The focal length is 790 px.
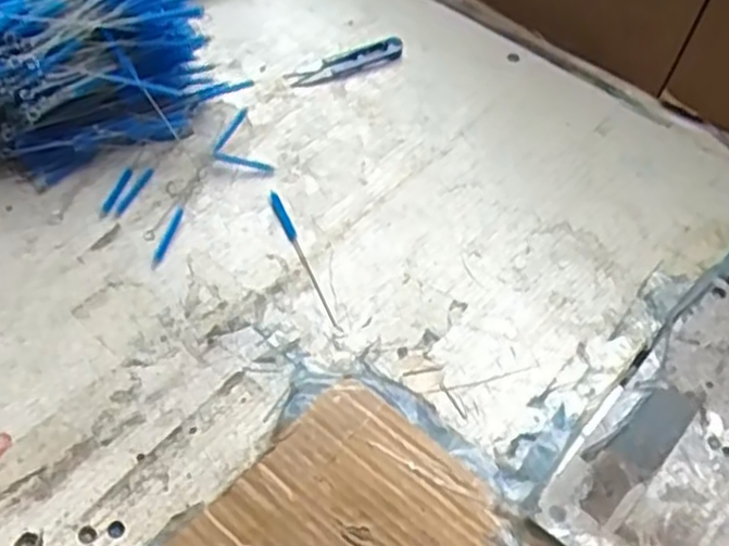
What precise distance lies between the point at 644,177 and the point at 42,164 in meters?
0.448

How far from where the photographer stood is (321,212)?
1.853ft

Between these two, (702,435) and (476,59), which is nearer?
(702,435)

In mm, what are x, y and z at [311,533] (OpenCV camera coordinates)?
(-28, 138, 414)

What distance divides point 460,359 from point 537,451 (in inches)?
2.94

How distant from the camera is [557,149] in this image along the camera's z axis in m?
0.623

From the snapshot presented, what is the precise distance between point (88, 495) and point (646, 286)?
0.376 m

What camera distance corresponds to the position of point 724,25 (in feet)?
2.054

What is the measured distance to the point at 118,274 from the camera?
0.518 meters

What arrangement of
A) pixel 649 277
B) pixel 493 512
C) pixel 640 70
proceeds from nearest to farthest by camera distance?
pixel 493 512, pixel 649 277, pixel 640 70

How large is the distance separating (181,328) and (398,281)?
14.3 cm

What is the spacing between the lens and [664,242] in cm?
56.5

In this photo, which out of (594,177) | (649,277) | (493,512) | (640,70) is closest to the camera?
(493,512)

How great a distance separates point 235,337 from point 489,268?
178 mm

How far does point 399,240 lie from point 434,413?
0.137 metres

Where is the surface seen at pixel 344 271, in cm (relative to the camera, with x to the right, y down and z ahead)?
(-1.3, -0.1, 53.0)

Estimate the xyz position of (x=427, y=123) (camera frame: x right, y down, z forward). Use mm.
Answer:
(51, -120, 633)

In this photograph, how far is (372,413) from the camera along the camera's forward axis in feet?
1.496

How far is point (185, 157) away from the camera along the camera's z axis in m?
0.582

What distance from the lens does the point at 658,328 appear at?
0.513 meters

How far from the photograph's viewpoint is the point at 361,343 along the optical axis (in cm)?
49.6

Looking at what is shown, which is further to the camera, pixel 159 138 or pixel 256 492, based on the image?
pixel 159 138

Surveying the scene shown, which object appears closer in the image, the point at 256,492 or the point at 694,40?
the point at 256,492
